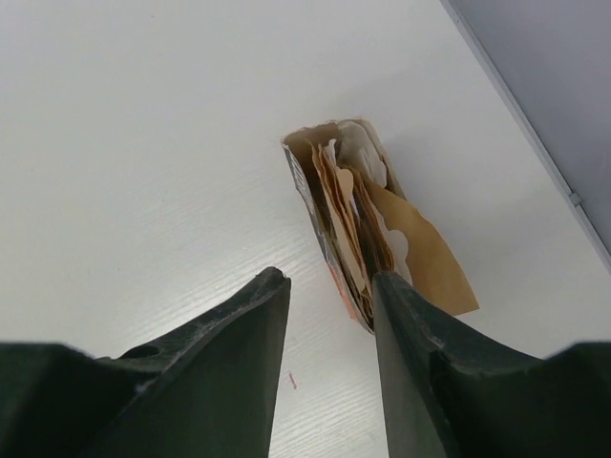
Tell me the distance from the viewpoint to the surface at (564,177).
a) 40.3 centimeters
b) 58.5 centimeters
a)
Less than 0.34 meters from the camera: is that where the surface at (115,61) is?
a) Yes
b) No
b)
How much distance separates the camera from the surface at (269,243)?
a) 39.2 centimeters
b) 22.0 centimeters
a)
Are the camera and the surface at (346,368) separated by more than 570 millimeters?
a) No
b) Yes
a)
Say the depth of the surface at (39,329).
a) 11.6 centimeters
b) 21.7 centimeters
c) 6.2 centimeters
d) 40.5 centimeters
d)
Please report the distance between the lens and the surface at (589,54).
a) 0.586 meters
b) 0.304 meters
b)
